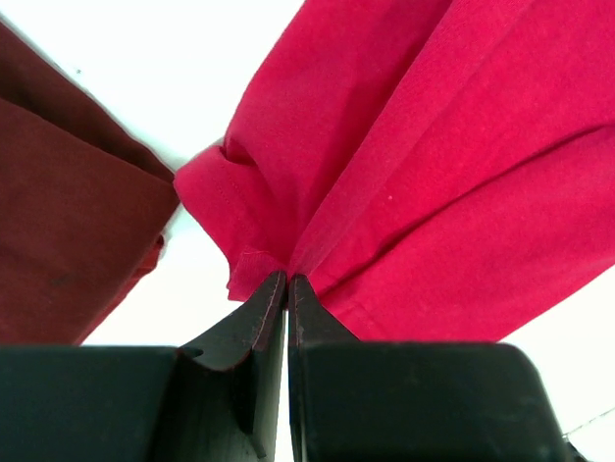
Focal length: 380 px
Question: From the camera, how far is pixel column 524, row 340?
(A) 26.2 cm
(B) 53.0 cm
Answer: (A)

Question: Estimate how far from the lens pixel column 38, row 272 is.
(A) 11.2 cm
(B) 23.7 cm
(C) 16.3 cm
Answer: (C)

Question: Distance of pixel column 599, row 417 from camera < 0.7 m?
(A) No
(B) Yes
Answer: (B)

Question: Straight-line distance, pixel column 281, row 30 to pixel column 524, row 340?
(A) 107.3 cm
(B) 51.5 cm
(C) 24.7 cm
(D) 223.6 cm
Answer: (C)

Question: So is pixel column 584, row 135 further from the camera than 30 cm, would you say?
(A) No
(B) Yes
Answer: (A)

